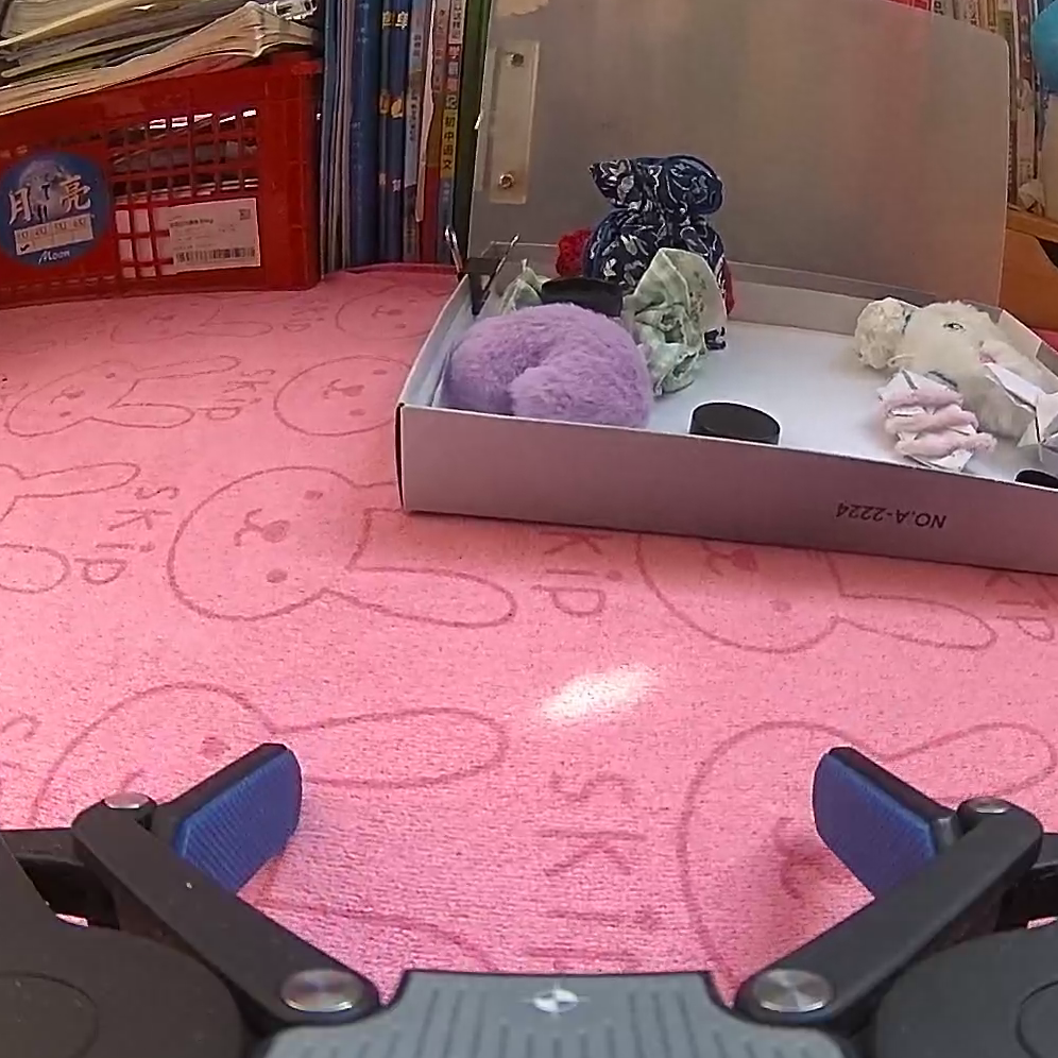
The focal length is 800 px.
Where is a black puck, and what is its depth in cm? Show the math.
Position in the image: (746, 421)
Edge pixels: (692, 415), (778, 427)
Size in the image = sqrt((778 - 692)^2 + (427 - 415)^2) = 87 px
Real size: about 3.2 cm
Distance = focal length * real size / size in the image = 800 * 3.2 / 87 = 29.4 cm
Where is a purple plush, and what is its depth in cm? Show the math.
Position in the image: (550, 359)
Edge pixels: (453, 351), (647, 370)
Size in the image = sqrt((647 - 453)^2 + (370 - 351)^2) = 195 px
Real size: about 6.9 cm
Distance = focal length * real size / size in the image = 800 * 6.9 / 195 = 28.3 cm
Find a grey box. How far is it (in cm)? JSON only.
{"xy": [852, 123], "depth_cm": 38.7}
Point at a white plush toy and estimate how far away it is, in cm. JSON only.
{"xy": [940, 340], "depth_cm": 32.4}
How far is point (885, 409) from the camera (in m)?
0.304
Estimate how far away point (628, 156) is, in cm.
40.1
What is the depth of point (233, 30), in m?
0.281
